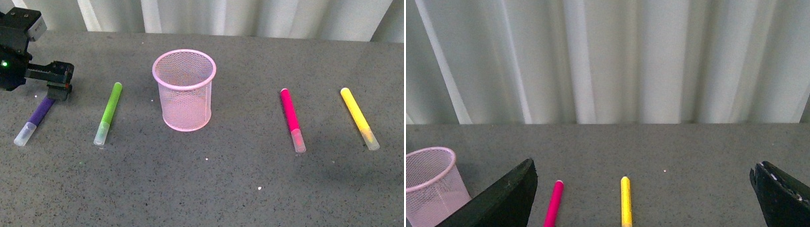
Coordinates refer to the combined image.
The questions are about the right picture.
The along-axis distance from the fingertips to the pink pen near (550, 216) works out to 0.188 m.
From the hand's current position, the pink cup near (429, 189) is to the left.
The sideways and vertical offset from the gripper's axis to the pink pen near (550, 216) is 0.113 m left and 0.271 m down.
Seen from the wrist camera, the pink cup near (429, 189) sits off the gripper axis vertically, at 0.190 m down.
